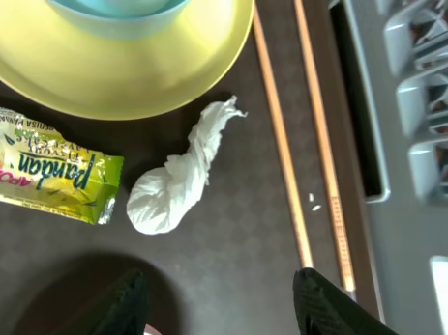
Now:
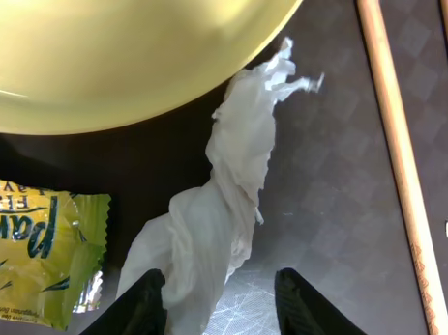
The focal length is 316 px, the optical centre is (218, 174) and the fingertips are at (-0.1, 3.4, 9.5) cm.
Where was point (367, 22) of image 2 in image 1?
[266, 83]
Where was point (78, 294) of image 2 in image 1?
[101, 210]
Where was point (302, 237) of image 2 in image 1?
[228, 194]
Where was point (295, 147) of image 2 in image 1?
[227, 143]
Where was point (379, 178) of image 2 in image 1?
[272, 164]
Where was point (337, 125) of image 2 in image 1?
[250, 133]
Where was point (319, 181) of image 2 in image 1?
[239, 163]
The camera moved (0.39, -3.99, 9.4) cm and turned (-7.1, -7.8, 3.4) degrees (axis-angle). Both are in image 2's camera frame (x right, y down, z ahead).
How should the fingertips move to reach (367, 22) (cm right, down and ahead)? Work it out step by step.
Same point in image 1: (266, 83)
Lens distortion: small
Without the rotation = (266, 83) rotated by (7.1, 7.8, -3.4) degrees = (307, 31)
Shift in x = 307 − 367 = -60 px
Pixels from centre = 307 − 218 = 89 px
Depth = (focal length × move right − pixels from centre × move ahead) ÷ shift = (316 × 0.39 − 89 × 9.4) ÷ (-60) = (123.24 − 836.6) ÷ (-60) = -713.36 ÷ (-60) = 11.9 cm
Right of the camera = (x − centre x) × depth ÷ focal length = (367 − 218) × 11.9 ÷ 316 = 5.6 cm
Down from the camera = (y − centre y) × depth ÷ focal length = (22 − 174) × 11.9 ÷ 316 = -5.7 cm
From the fingertips = (right, down, depth) − fingertips = (5.6, -5.7, 11.9) − (-0.1, 3.4, 9.5) = (5.7, -9.1, 2.4) cm
Between the fingers? no
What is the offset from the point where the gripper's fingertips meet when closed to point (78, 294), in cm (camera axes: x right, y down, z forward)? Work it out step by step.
Same point in image 1: (101, 210)
Lens distortion: small
Without the rotation = (101, 210) rotated by (7.1, 7.8, -3.4) degrees = (150, 175)
Shift in y = 175 − 294 = -119 px
Pixels from centre = 175 − 174 = 1 px
Depth = (focal length × move down − pixels from centre × move ahead) ÷ shift = (316 × (-3.99) − 1 × 9.4) ÷ (-119) = (-1260.84 − 9.4) ÷ (-119) = -1270.24 ÷ (-119) = 10.7 cm
Right of the camera = (x − centre x) × depth ÷ focal length = (78 − 218) × 10.7 ÷ 316 = -4.7 cm
Down from the camera = (y − centre y) × depth ÷ focal length = (294 − 174) × 10.7 ÷ 316 = 4.1 cm
From the fingertips = (right, down, depth) − fingertips = (-4.7, 4.1, 10.7) − (-0.1, 3.4, 9.5) = (-4.6, 0.7, 1.2) cm
Between the fingers? maybe
